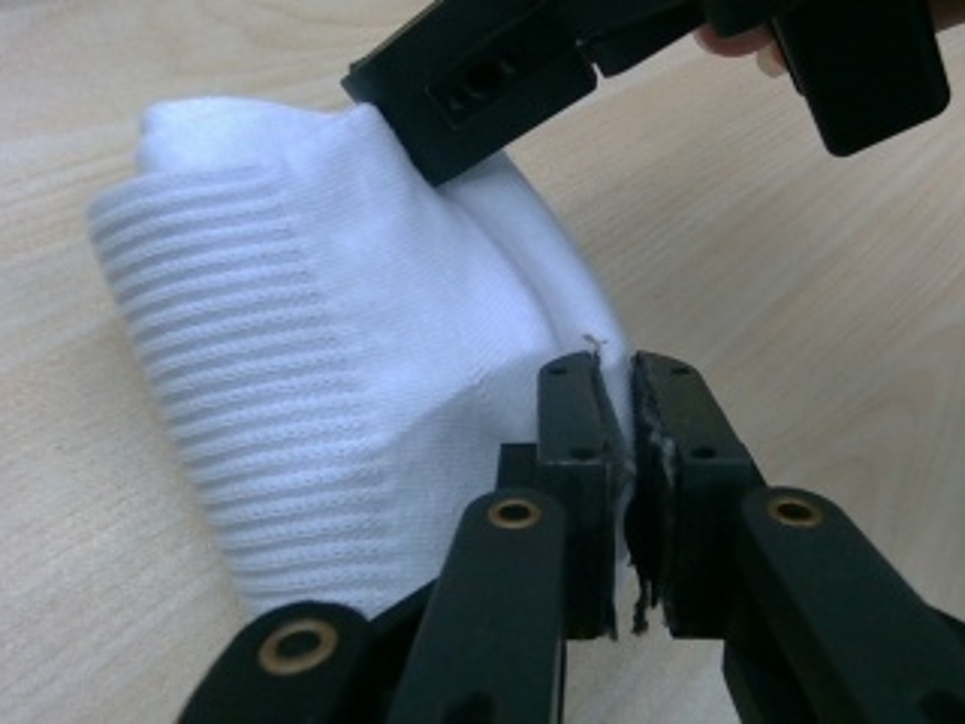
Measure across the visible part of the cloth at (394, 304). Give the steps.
Real size ≈ 6.5 cm
Opposite edges: (161, 403), (564, 233)
Apparent size = √((564 - 161)² + (403 - 233)²) = 437 px
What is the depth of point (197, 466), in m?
0.08
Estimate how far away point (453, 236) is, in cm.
9.8
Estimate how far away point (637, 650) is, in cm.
13.0
